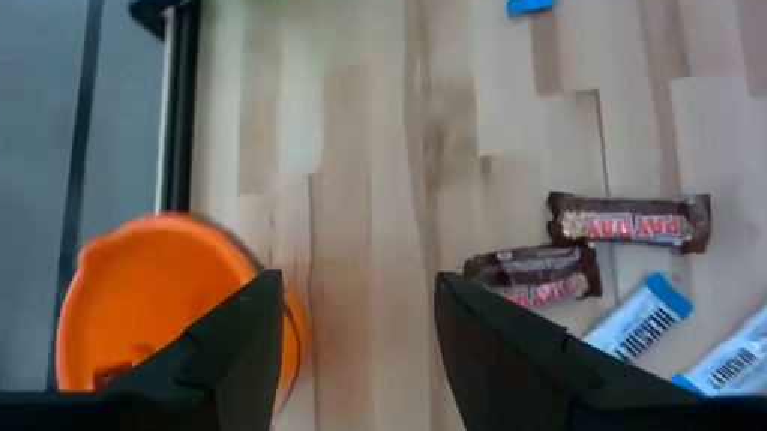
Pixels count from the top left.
### Looking at the picture, would you say the orange basket @ (156, 307) is left or right of the brown bars @ (628, 221)?
left

### Which way, up or down in the image, would the brown bars @ (628, 221) have to slide to end up at the orange basket @ (156, 307)?
down

